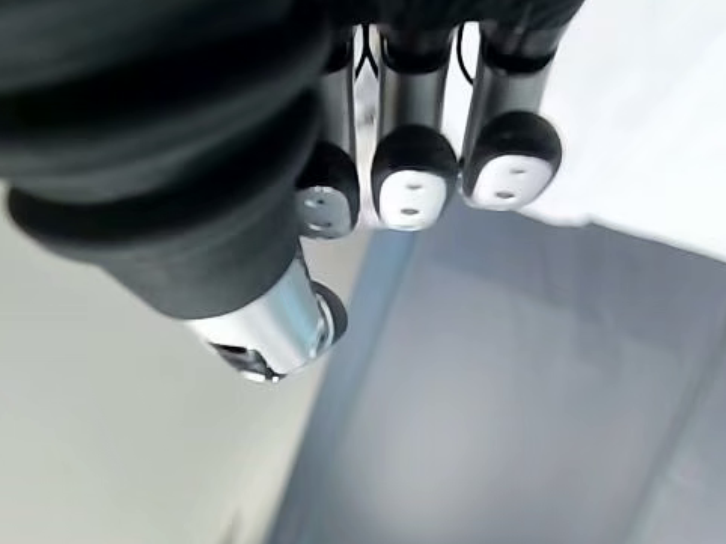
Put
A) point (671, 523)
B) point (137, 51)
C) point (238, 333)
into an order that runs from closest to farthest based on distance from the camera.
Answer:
point (137, 51) → point (238, 333) → point (671, 523)

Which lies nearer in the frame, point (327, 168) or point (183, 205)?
point (183, 205)

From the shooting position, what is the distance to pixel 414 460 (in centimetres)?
114.4

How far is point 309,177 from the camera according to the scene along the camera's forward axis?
105 millimetres

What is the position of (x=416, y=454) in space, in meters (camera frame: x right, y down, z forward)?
(0.135, 0.462, 1.146)

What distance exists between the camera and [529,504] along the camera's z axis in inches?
40.93

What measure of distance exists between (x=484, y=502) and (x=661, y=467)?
15.28 inches

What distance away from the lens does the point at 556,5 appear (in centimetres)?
7.4

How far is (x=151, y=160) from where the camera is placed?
5.3 cm

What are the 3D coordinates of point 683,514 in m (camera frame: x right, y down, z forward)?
(0.660, 0.501, 0.926)

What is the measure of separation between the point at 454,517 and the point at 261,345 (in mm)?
1167

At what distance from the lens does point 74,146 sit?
50 mm

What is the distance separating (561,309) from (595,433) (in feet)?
0.93

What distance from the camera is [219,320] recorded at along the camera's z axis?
0.306 ft

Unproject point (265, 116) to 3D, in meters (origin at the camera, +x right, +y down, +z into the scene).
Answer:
(-0.012, -0.020, 0.058)

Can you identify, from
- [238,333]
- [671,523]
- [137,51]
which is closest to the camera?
[137,51]

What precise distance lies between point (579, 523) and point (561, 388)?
0.959 ft

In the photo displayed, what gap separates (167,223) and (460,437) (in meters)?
1.17

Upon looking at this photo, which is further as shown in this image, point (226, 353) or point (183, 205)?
point (226, 353)

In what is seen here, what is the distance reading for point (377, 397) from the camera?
120.6 centimetres

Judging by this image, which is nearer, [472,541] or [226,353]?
[226,353]

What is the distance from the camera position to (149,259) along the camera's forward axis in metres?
0.07

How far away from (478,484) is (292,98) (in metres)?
1.19
